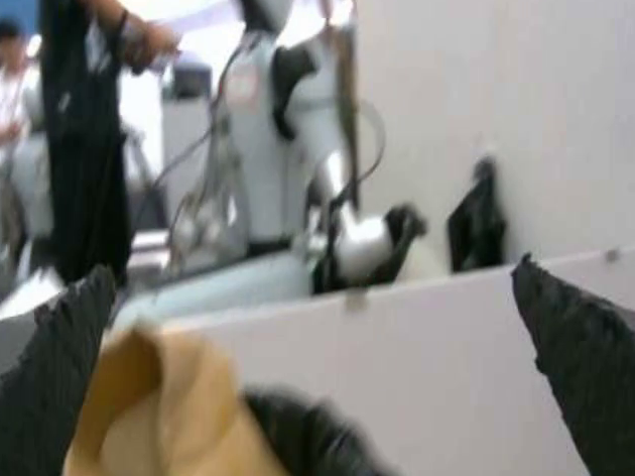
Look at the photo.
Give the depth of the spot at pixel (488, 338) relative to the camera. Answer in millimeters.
1034 millimeters or so.
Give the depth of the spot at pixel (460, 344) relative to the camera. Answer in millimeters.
998 millimeters or so.
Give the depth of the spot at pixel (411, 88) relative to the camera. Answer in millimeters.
1957 millimeters or so.
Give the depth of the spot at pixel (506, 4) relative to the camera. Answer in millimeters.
1598 millimeters or so.
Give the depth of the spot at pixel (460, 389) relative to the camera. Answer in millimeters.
999 millimeters or so.
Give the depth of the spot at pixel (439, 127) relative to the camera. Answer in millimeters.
1848 millimeters or so.
